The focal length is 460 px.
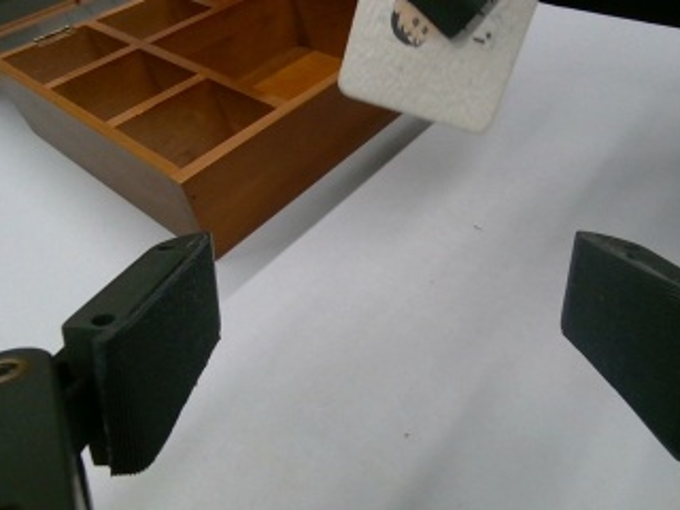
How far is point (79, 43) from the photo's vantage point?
0.310 m

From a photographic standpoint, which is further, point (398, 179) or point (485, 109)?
point (398, 179)

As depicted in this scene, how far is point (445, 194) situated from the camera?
247 mm

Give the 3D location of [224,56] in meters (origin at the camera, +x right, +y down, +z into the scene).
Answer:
(-0.080, -0.137, 0.322)

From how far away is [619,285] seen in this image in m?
0.086

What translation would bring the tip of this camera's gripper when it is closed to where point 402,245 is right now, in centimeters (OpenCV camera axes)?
(1.6, -0.7, 11.4)

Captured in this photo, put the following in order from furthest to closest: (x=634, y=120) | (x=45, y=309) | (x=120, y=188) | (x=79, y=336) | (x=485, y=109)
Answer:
(x=634, y=120)
(x=120, y=188)
(x=45, y=309)
(x=485, y=109)
(x=79, y=336)

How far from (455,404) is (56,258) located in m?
0.206

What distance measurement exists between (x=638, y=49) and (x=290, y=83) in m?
0.263

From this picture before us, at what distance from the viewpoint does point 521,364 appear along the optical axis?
179 mm

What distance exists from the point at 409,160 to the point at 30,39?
1.265ft

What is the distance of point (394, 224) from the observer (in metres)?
0.235

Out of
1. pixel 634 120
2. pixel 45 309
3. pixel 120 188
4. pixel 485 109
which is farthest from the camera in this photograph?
pixel 634 120

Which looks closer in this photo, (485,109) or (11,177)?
(485,109)

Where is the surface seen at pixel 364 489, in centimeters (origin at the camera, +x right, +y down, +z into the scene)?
(0.8, 7.9, 15.4)

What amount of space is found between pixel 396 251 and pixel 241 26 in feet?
0.688

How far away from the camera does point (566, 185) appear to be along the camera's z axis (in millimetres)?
244

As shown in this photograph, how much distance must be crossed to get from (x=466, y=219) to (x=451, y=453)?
0.118 meters

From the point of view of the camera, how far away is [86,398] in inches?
2.68

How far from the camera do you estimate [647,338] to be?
0.263 ft

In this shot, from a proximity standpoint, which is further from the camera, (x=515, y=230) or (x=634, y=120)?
(x=634, y=120)

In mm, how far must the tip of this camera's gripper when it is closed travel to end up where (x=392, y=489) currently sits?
88

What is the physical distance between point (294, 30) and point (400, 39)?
233 mm

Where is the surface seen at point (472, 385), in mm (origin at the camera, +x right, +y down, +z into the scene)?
(51, 50, 175)

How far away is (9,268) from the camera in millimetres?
236

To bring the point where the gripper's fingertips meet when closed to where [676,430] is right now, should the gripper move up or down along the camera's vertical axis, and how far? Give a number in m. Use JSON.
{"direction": "down", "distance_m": 0.028}

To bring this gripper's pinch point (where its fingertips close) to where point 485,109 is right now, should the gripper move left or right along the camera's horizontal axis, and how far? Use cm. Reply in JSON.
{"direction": "right", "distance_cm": 3.7}
